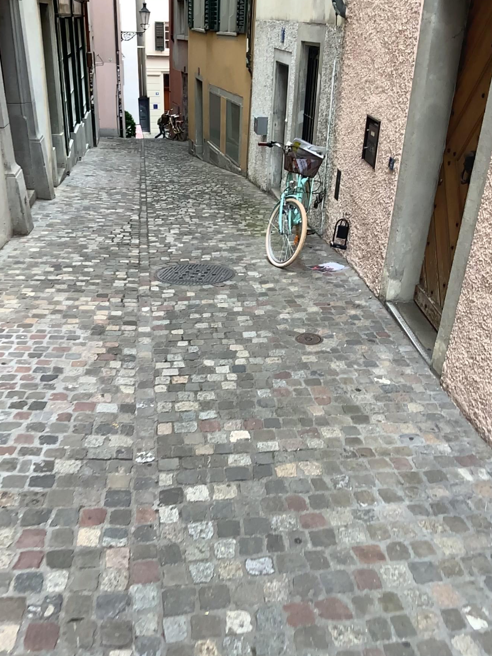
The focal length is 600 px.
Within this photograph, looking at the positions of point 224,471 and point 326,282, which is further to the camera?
point 326,282

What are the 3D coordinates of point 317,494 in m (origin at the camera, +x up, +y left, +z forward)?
(-0.68, -0.29, 2.45)

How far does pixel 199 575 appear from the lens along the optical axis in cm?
205

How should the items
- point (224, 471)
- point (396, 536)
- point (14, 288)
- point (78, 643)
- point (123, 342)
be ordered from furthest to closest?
point (14, 288), point (123, 342), point (224, 471), point (396, 536), point (78, 643)

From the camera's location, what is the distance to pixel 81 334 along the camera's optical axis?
3.90 m

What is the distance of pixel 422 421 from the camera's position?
118 inches

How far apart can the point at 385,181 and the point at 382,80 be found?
718mm

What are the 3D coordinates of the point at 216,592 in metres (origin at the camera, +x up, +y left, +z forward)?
(-0.87, 0.10, 1.98)

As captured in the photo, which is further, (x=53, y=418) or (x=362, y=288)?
(x=362, y=288)

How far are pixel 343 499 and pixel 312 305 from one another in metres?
2.22

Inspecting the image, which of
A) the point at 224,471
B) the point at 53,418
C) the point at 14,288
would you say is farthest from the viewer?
the point at 14,288

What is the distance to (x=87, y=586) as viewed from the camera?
197 centimetres

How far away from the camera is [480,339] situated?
2945 mm

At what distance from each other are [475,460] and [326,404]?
0.80 meters

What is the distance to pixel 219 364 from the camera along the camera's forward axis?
358 cm

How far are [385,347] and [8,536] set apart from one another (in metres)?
2.48

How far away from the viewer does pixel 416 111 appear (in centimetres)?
395

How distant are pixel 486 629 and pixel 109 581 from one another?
1205 mm

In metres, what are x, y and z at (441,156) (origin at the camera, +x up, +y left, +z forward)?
(1.13, -1.29, 3.93)

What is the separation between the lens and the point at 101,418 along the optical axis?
9.71 ft

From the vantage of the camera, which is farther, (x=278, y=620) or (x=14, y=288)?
(x=14, y=288)

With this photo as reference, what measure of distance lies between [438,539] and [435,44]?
9.83ft

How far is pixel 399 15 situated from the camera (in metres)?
4.06
